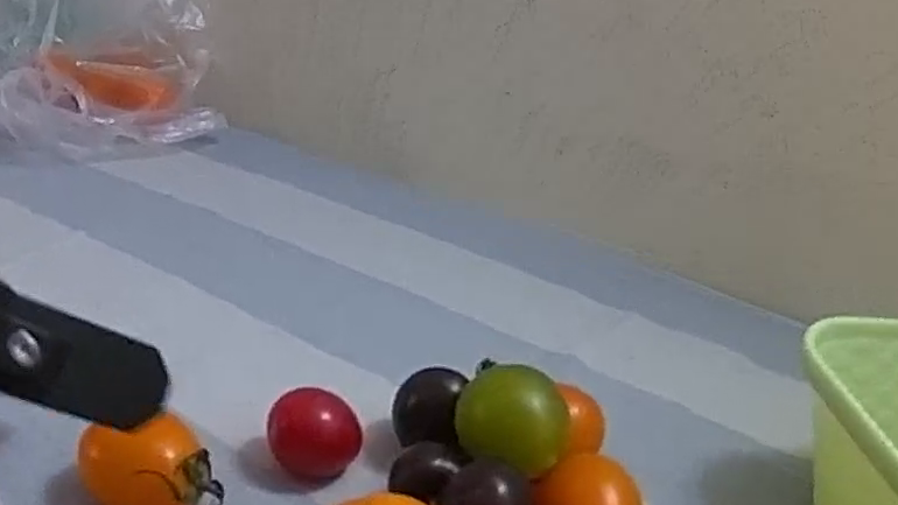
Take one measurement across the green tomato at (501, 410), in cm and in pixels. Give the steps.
True size ~ 2.7 cm
Endpoints: (461, 397), (568, 434)
Size in the image = sqrt((568 - 461)**2 + (434 - 397)**2) = 113 px
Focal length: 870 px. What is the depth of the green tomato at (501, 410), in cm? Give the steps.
Depth = focal length * true size / size in the image = 870 * 2.7 / 113 = 20.8 cm
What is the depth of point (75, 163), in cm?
40.4
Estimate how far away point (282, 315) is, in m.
0.30
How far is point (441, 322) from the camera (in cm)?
31.1
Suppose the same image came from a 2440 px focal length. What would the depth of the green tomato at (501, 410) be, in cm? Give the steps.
Depth = focal length * true size / size in the image = 2440 * 2.7 / 113 = 58.3 cm
